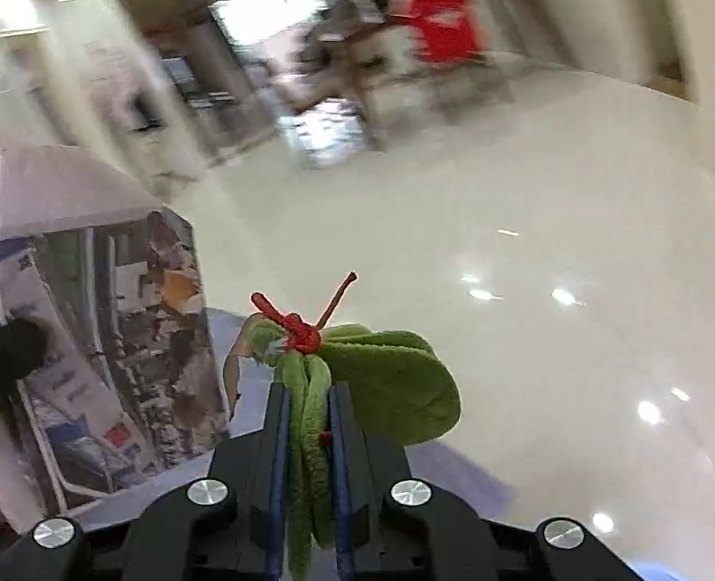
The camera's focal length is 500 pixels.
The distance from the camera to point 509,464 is 103 centimeters.
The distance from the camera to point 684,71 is 218 centimeters.
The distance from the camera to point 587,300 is 133 centimeters.
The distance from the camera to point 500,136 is 252 centimeters.
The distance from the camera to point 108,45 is 409 centimeters.
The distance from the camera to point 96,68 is 417 centimeters.
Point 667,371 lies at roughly 102 centimeters from the camera.
